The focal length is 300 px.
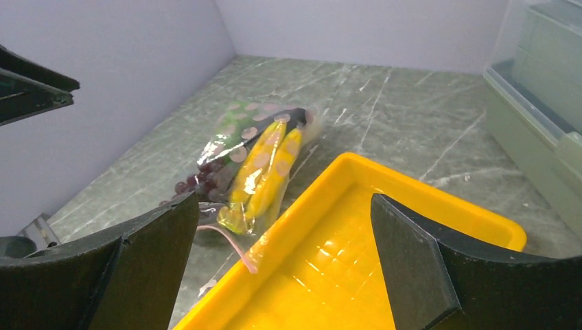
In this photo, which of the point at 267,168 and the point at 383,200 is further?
the point at 267,168

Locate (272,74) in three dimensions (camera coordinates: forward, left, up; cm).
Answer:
(82.2, 6.7, 24.5)

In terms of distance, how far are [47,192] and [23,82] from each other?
52.8 centimetres

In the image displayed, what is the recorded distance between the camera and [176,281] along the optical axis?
121 millimetres

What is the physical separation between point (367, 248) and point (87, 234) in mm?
572

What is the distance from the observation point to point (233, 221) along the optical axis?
40.0 centimetres

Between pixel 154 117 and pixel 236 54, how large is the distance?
1.145ft

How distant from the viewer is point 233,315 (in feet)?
1.291

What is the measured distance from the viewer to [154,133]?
2.656 feet

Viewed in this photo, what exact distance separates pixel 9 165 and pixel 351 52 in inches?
31.71

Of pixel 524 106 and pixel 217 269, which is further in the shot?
pixel 217 269

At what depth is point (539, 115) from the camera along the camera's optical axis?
1.067 feet

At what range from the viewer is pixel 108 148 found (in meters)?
0.777

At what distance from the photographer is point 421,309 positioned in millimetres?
91

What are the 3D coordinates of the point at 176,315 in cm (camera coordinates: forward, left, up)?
(43.1, 17.6, -22.1)

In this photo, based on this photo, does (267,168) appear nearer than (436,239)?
No

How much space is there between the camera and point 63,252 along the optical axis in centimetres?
7.5

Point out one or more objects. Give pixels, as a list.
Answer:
- zipper (230, 240)
